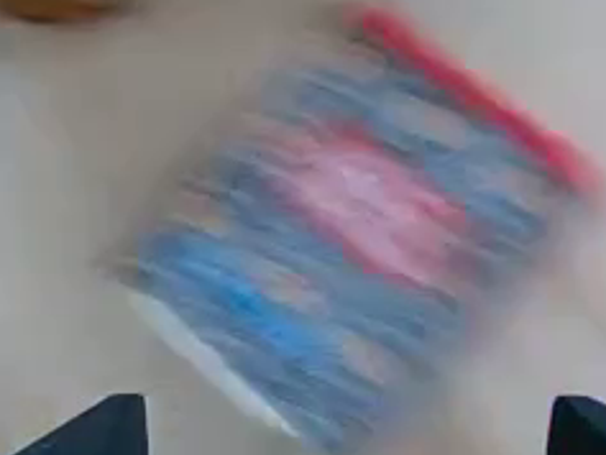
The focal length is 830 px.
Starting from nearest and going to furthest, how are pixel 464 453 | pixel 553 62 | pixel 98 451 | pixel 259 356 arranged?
pixel 98 451
pixel 259 356
pixel 464 453
pixel 553 62

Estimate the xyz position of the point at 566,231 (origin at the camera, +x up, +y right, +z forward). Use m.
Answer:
(-0.001, 0.066, 0.211)

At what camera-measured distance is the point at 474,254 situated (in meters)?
0.17

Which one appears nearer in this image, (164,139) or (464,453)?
(464,453)

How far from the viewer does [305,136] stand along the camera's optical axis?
17.8cm

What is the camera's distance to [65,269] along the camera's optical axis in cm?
22.1

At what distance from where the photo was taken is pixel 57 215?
225 mm

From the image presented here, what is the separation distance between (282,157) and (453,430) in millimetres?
80

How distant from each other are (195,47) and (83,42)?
33mm

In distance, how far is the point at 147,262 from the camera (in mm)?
174

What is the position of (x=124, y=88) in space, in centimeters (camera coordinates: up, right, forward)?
(3.9, -5.0, 23.3)

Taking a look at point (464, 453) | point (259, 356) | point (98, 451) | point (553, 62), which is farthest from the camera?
point (553, 62)

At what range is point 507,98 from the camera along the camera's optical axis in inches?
8.72

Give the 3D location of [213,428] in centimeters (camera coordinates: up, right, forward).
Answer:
(-5.1, -2.3, 20.7)

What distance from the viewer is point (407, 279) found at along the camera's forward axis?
0.551 ft

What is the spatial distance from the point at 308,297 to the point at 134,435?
0.08 metres

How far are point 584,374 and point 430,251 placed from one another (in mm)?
61

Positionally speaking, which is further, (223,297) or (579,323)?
(579,323)

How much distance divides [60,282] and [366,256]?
94 millimetres

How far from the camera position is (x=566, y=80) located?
0.22 metres

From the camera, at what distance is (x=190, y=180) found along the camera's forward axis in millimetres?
224

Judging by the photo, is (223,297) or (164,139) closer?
(223,297)

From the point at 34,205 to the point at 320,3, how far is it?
0.10m
